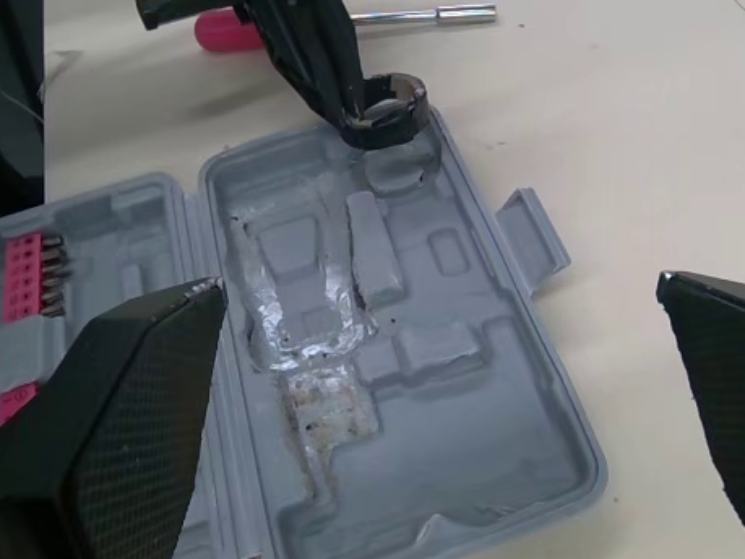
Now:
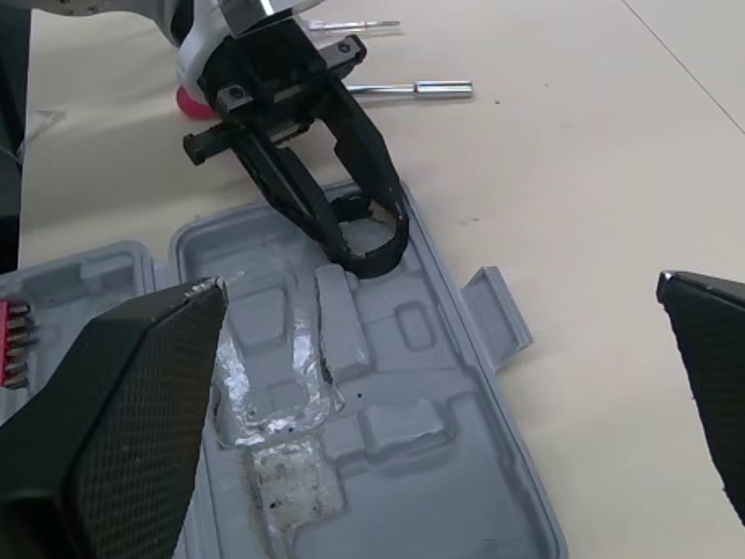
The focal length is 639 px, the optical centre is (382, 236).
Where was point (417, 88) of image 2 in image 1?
[439, 13]
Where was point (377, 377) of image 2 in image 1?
[410, 302]
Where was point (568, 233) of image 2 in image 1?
[605, 157]
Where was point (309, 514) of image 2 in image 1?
[345, 435]
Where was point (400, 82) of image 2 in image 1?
[421, 8]
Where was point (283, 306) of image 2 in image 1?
[314, 235]
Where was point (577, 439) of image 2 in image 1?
[615, 362]
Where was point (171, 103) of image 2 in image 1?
[191, 40]
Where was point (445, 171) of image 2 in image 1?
[476, 98]
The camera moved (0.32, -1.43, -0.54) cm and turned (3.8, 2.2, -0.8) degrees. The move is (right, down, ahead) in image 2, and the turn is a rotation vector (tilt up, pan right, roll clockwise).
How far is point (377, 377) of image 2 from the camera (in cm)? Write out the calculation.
In image 1: (410, 302)
Lens distortion: small
Corrected for the turn = (410, 302) rotated by (-3.8, -2.2, 0.8) degrees = (384, 345)
Disparity in y = 345 − 377 = -32 px
Pixels from centre = 345 − 236 = 109 px
Depth = (focal length × move down − pixels from centre × move ahead) / disparity = (639 × (-1.43) − 109 × (-0.54)) / (-32) = (-913.77 − (-58.86)) / (-32) = -854.91 / (-32) = 26.7 cm
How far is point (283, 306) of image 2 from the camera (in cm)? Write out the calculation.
In image 1: (314, 235)
Lens distortion: small
Corrected for the turn = (314, 235) rotated by (-3.8, -2.2, 0.8) degrees = (289, 276)
Disparity in y = 276 − 306 = -30 px
Pixels from centre = 276 − 236 = 40 px
Depth = (focal length × move down − pixels from centre × move ahead) / disparity = (639 × (-1.43) − 40 × (-0.54)) / (-30) = (-913.77 − (-21.6)) / (-30) = -892.17 / (-30) = 29.7 cm
